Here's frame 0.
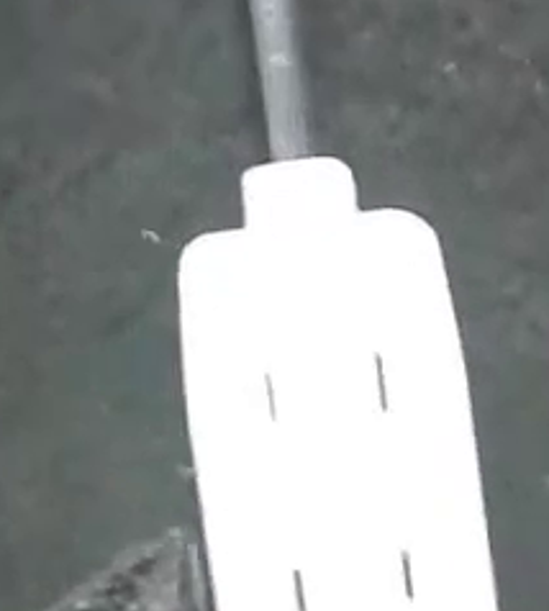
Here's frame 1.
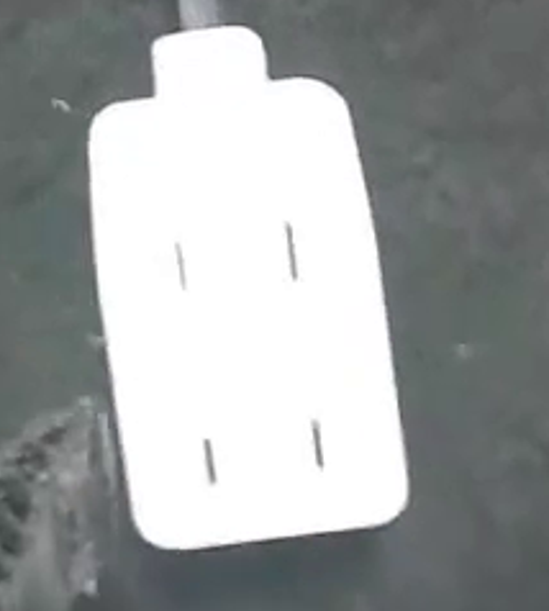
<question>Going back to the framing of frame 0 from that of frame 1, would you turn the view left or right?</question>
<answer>Left</answer>
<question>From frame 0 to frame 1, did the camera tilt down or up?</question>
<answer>Down</answer>
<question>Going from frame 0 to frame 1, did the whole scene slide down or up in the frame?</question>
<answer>Up</answer>
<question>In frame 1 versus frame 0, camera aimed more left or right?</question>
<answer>Right</answer>
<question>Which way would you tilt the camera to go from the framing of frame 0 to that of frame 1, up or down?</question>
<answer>Down</answer>
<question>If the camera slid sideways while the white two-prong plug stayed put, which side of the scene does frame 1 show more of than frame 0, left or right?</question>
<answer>Right</answer>
